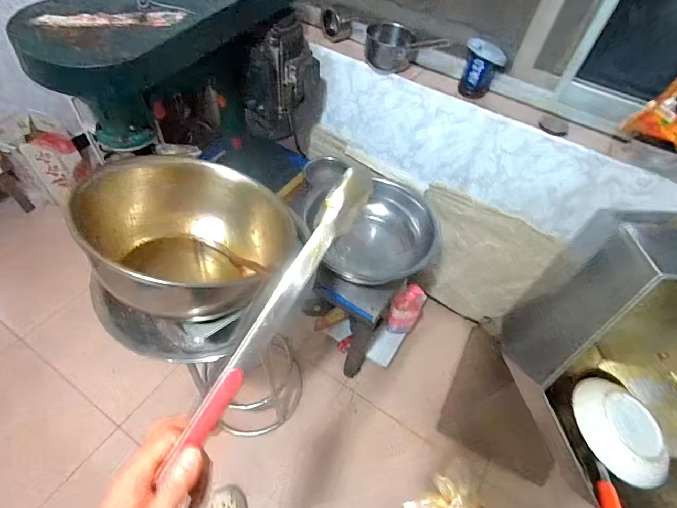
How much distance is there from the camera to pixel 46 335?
1523mm

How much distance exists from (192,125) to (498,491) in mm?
1898

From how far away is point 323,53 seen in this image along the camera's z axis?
133.9 centimetres

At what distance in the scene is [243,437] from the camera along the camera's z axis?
131.4 centimetres

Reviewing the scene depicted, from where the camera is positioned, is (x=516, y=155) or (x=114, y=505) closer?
(x=114, y=505)

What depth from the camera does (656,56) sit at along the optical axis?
1.198 m

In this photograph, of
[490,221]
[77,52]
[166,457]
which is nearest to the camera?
[166,457]

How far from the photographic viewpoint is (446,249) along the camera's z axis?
1525mm

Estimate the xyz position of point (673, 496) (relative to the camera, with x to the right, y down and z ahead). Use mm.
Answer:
(621, 450, 707)

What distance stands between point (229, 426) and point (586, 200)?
135.8cm

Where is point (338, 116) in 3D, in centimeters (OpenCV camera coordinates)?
(-0.1, -51.5, 143.2)

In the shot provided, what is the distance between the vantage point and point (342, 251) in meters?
1.332

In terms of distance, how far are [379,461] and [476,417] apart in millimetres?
402

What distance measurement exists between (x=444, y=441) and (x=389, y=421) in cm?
22.6

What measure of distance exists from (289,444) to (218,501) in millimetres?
290

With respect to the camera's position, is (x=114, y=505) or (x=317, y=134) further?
(x=317, y=134)

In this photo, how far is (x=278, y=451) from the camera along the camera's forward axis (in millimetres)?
1360

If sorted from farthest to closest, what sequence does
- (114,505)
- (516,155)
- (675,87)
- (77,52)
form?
(516,155) → (675,87) → (77,52) → (114,505)

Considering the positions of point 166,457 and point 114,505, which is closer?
point 114,505

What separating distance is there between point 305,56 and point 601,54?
3.494 ft

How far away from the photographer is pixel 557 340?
2.574ft

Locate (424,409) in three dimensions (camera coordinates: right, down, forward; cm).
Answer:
(33.8, 61.4, 150.6)

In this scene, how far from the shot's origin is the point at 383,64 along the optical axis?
1181 mm
